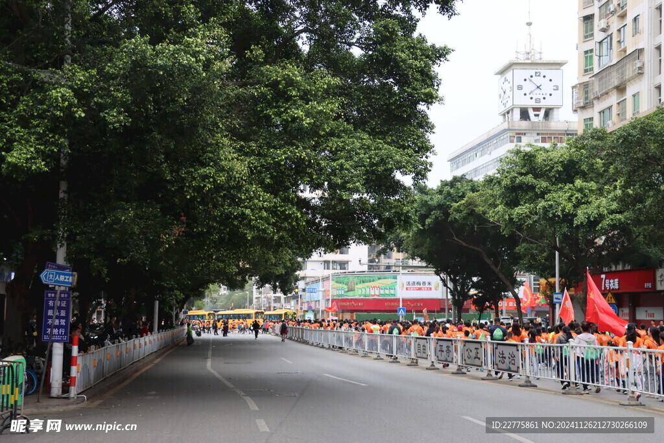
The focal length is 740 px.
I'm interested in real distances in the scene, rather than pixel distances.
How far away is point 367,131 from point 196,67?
199 inches

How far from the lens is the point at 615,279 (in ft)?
140

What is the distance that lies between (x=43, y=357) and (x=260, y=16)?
936cm

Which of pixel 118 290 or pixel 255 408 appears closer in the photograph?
pixel 255 408

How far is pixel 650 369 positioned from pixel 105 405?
403 inches

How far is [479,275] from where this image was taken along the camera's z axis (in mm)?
53312

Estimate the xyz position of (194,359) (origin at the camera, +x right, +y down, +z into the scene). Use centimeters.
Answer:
(-583, 581, 3136)

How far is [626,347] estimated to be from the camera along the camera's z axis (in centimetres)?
1430

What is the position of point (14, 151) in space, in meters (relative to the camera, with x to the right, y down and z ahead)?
(-5.01, -1.10, 11.70)

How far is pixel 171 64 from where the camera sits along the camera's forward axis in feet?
40.0

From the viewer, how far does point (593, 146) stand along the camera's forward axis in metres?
25.8

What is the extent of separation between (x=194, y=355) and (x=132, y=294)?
6.45m

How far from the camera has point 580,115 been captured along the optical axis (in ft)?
161

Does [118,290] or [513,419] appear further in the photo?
[118,290]

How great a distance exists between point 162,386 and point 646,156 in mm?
16023

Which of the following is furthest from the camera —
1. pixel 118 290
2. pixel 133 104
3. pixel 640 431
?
pixel 118 290

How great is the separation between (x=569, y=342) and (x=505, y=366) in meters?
3.14

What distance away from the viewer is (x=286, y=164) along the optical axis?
580 inches

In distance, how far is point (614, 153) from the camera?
2370 centimetres

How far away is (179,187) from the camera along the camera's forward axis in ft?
46.0

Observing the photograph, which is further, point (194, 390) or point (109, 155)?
point (194, 390)

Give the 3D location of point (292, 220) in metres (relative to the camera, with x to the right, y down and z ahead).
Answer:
(-0.78, -0.01, 14.80)

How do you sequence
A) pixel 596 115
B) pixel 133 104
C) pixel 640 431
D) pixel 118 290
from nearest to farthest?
1. pixel 640 431
2. pixel 133 104
3. pixel 118 290
4. pixel 596 115
